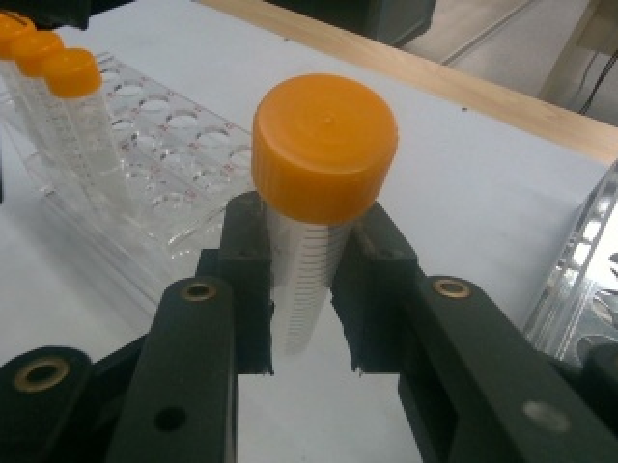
What's the straight distance from the spot at (342, 421) over to the spot at (611, 114)? In inches, please. about 78.0 in
Compare the depth of the spot at (609, 292) and the spot at (470, 53). Which is farther? the spot at (470, 53)
For the spot at (611, 114) and the spot at (342, 421), which is farther from the camera? the spot at (611, 114)
Find the distance between the spot at (393, 29) and the camera. In inches, please. about 65.5 in
Depth order question: does the spot at (82, 41) come after the spot at (43, 49) going away from the camera? yes
